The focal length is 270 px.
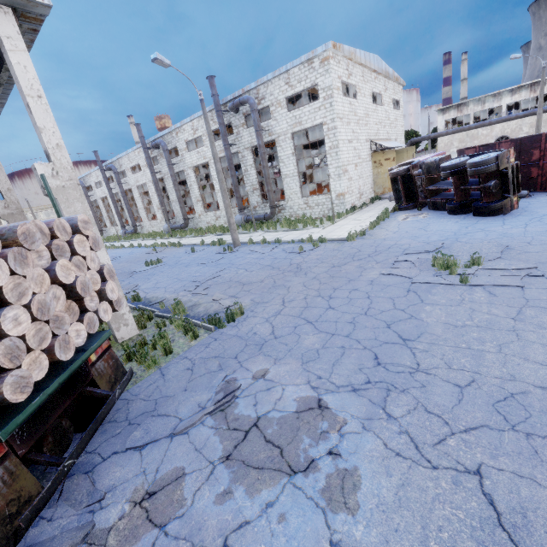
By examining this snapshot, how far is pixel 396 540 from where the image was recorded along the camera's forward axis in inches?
103

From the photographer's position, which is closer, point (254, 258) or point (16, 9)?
point (16, 9)

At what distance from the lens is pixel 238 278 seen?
11430 mm

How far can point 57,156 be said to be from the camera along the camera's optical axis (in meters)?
6.54

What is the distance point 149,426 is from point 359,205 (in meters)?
22.7

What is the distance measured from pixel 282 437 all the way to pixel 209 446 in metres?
1.08

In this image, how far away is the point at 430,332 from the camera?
549 centimetres

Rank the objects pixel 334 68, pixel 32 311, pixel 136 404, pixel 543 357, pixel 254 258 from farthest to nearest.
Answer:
1. pixel 334 68
2. pixel 254 258
3. pixel 136 404
4. pixel 543 357
5. pixel 32 311

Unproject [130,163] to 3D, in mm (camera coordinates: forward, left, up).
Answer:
(37812, 19792, 15184)

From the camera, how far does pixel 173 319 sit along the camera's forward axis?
308 inches

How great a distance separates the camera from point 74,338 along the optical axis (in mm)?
3684

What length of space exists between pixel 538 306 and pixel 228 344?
6.69 meters

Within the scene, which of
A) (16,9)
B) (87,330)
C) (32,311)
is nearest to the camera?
(32,311)

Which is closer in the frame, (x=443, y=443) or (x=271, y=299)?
(x=443, y=443)

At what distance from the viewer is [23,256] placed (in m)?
3.11

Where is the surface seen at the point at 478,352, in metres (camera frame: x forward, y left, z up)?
(4.72, -3.53, -1.37)

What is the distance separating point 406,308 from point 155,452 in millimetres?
5809

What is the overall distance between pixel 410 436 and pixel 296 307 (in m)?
4.53

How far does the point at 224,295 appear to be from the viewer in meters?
9.76

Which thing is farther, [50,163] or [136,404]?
[50,163]

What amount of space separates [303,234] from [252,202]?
447 inches

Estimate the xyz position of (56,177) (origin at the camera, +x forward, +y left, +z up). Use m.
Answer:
(6.54, 5.18, 2.30)

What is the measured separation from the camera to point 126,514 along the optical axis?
3.32 meters
